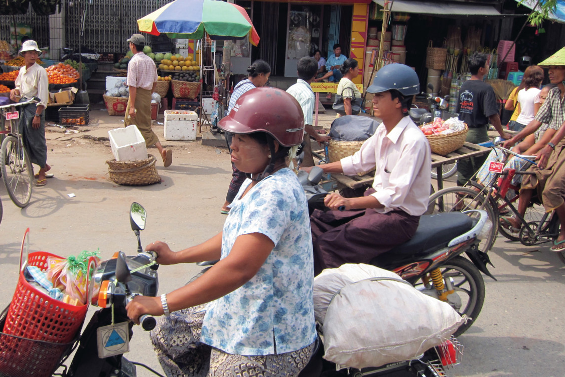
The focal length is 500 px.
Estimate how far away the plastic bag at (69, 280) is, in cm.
189.2
